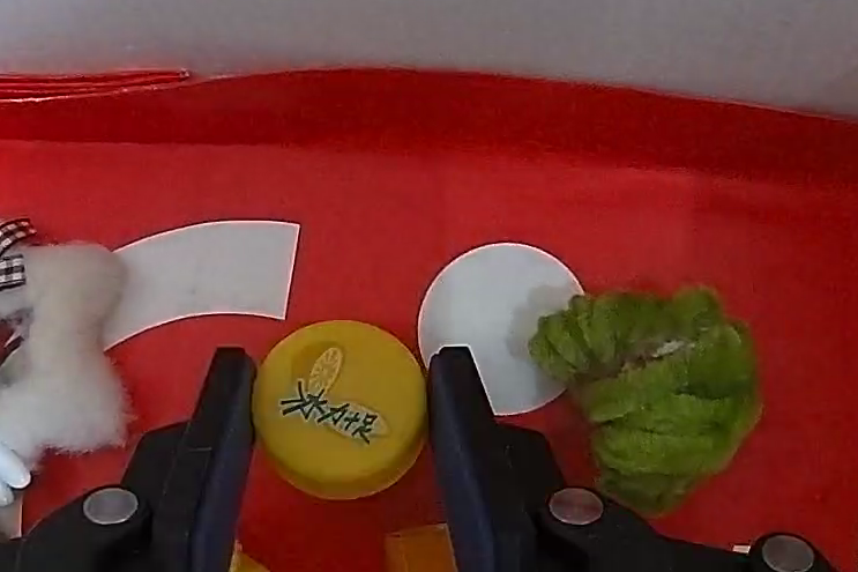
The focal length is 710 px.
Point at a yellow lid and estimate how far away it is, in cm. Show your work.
Location: (340, 409)
Endpoints: (340, 320), (340, 499)
Apparent size = 499 - 320 = 179 px
Actual size ~ 3.1 cm
Distance from the camera = focal length * actual size / apparent size = 710 * 3.1 / 179 = 12.3 cm
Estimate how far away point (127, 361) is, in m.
0.161
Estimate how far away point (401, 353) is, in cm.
11.8
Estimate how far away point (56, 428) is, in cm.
14.3
